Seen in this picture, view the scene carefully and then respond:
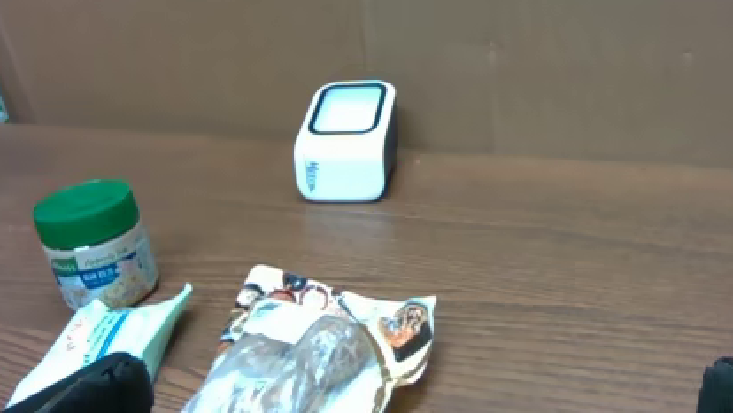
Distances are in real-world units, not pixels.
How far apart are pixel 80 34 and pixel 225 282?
22.82 inches

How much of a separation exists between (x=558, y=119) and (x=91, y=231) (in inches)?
17.68

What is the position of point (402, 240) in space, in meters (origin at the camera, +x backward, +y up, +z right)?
(-0.503, -0.029, 0.033)

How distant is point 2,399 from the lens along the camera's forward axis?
1.290 ft

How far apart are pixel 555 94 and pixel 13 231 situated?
22.42 inches

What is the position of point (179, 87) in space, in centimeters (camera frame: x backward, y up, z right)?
(-82.3, 16.6, -25.7)

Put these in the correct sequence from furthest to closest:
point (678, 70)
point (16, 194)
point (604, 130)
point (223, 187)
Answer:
point (16, 194), point (223, 187), point (604, 130), point (678, 70)

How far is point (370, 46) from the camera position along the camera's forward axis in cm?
65.8

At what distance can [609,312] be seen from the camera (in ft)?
1.252

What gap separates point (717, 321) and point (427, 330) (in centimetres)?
19.4

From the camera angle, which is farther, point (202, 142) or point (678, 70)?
point (202, 142)

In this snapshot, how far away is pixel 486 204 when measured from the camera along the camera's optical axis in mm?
540

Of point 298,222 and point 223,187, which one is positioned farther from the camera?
point 223,187

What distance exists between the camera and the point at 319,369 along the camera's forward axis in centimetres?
33.7

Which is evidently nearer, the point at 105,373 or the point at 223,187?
the point at 105,373

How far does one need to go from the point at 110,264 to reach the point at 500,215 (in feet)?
1.043

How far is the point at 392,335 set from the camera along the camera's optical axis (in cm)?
35.2

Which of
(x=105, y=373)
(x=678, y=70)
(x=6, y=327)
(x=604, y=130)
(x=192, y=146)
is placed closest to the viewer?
(x=105, y=373)

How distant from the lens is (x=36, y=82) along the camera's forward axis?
3.156 ft

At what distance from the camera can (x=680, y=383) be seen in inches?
12.64

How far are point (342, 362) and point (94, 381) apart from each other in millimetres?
262

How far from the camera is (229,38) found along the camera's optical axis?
0.744 m

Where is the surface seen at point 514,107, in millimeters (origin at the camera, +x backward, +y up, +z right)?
(-615, 109, 163)
